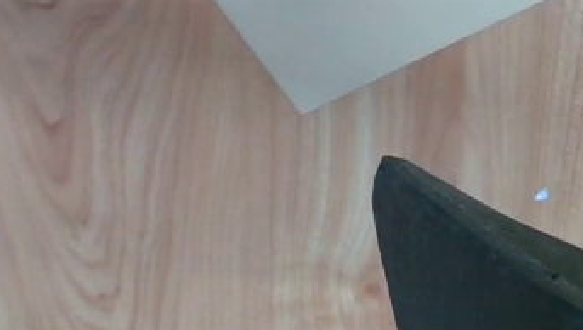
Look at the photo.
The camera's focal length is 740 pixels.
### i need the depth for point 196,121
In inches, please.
8

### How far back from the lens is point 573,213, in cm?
21

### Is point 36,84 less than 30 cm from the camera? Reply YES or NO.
YES.

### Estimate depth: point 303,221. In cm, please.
22

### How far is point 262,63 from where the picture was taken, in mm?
193

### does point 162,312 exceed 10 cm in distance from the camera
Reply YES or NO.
YES.

